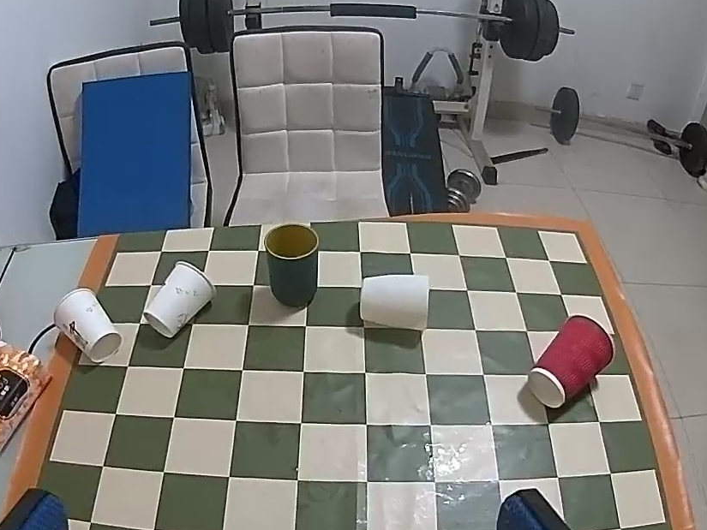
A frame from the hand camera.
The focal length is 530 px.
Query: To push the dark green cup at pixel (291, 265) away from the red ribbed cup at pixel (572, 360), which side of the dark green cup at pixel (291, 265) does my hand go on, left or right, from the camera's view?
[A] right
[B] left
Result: [A]
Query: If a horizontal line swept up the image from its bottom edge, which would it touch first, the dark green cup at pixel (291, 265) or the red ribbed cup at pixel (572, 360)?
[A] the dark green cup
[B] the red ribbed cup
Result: [B]
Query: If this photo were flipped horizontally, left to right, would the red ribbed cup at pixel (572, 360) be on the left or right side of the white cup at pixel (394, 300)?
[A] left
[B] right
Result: [A]
